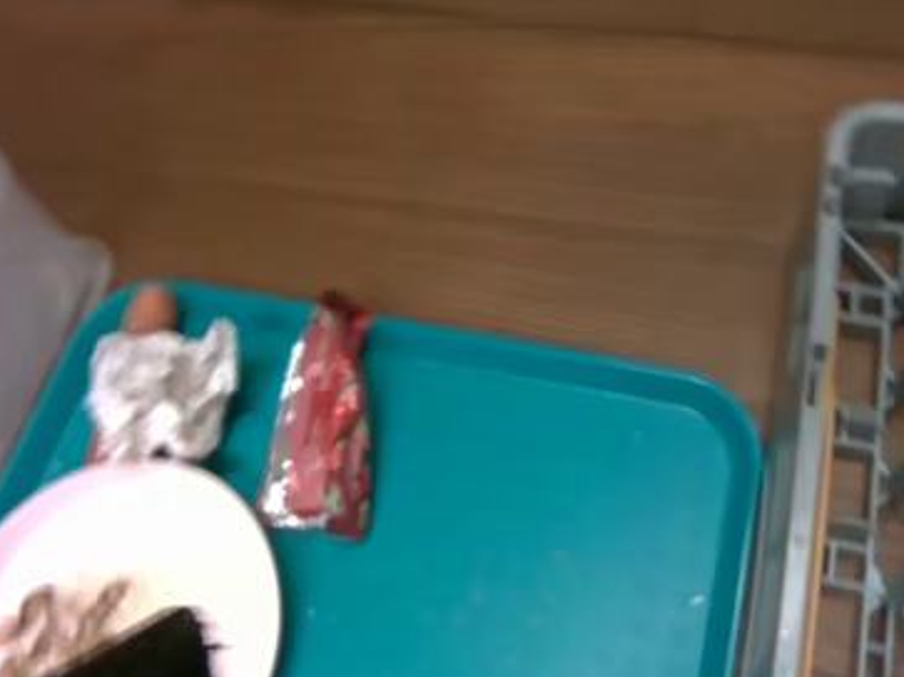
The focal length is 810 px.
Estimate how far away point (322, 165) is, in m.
0.54
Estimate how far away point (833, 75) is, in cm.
52.3
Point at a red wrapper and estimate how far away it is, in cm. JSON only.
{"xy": [317, 476], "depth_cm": 40.9}
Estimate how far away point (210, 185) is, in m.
0.54
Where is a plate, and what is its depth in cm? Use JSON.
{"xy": [153, 523], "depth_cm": 43.0}
